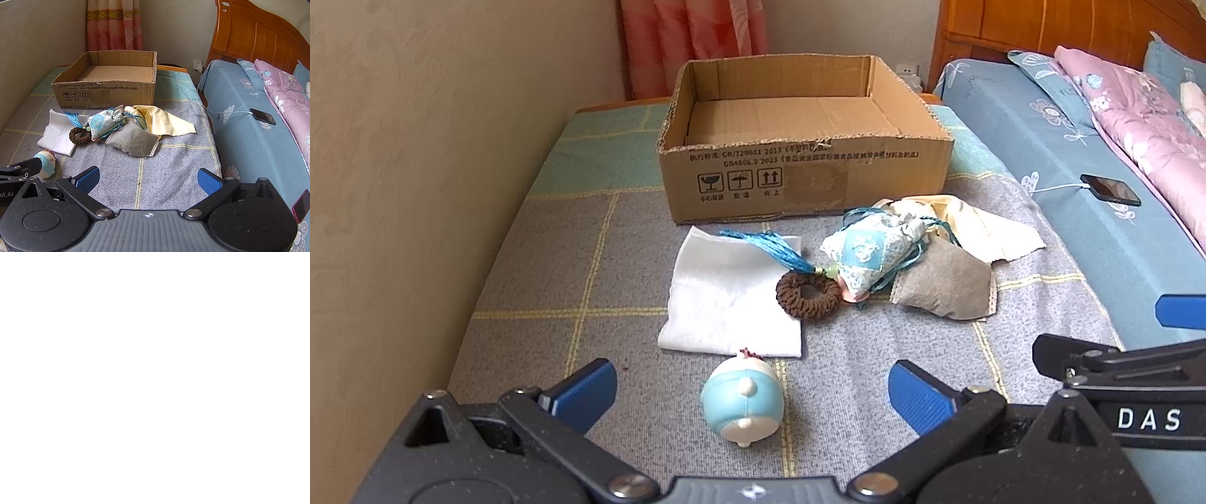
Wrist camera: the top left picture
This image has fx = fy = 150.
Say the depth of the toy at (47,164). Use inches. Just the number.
8.1

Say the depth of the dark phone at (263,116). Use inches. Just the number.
24.3

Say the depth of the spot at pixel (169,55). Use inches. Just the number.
50.9

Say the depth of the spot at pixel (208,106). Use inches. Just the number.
43.0

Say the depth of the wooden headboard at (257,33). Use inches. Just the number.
36.0

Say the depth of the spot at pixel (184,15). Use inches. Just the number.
40.3

